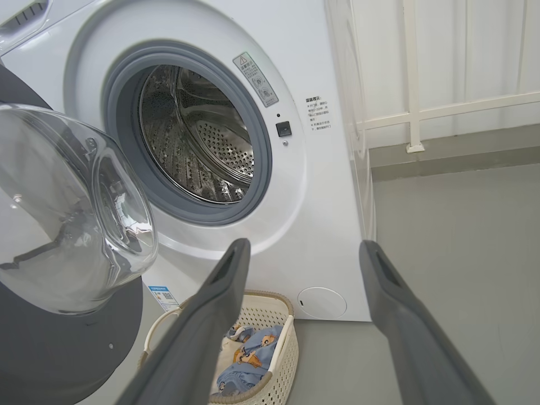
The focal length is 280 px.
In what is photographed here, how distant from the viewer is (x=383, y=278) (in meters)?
0.080

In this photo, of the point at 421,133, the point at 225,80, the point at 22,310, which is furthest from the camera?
the point at 421,133

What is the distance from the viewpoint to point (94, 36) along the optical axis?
442mm

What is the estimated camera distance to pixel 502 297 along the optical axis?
1.746ft

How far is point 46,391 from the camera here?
0.889ft

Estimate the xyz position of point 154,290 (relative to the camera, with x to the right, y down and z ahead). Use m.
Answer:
(-0.301, 0.230, 0.752)

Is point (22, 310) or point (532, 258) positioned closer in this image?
point (22, 310)

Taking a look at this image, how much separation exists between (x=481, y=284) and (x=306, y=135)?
53.1cm

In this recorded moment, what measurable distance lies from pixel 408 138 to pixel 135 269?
1133 mm

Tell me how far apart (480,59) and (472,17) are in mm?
144

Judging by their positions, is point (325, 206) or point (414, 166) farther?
point (414, 166)

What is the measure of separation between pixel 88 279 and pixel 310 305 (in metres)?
0.416

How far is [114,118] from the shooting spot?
52.1 cm

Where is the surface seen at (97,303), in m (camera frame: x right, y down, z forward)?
(-0.209, 0.123, 0.353)

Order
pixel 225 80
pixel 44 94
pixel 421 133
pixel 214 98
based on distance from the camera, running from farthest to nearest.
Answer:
pixel 421 133
pixel 214 98
pixel 44 94
pixel 225 80

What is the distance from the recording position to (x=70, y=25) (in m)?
0.434

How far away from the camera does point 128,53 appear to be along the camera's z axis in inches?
17.47

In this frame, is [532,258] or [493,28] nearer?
[532,258]

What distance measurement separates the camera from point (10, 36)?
48.3cm

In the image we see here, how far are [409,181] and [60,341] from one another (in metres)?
1.108

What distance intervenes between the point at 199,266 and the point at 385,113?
3.076 ft

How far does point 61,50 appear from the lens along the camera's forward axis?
46.3cm

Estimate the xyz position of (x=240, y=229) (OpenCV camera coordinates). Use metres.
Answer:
(-0.060, 0.054, 0.570)
